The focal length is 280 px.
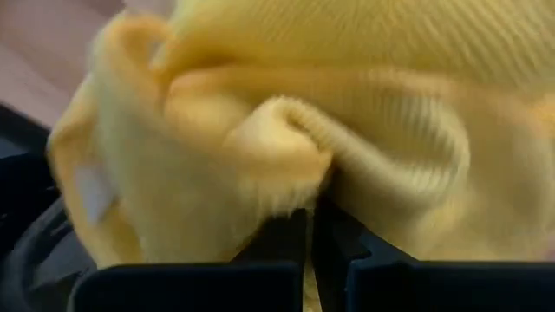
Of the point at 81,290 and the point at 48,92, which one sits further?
the point at 48,92

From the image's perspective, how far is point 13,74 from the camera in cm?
17.0

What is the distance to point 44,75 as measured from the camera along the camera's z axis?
17.0 cm

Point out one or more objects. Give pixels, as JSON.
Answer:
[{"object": "yellow towel", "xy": [286, 142]}]

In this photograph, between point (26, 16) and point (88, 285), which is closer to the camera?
point (88, 285)

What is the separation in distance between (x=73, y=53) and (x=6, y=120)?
65mm

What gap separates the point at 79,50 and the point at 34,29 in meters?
0.026

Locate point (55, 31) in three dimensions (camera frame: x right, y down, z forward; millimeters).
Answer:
(-133, -73, 162)

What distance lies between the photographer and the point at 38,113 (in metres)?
0.178

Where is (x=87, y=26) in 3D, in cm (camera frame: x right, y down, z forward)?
(-11.3, -7.6, 16.1)

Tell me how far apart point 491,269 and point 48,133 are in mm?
234

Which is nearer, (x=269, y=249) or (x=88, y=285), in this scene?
(x=88, y=285)

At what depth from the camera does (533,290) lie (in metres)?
0.035

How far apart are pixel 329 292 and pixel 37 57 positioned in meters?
0.207

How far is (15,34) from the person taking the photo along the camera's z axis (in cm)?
16.3

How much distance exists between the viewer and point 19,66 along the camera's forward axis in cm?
16.8

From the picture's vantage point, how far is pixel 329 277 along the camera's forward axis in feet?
0.247

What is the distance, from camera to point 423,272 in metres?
0.035
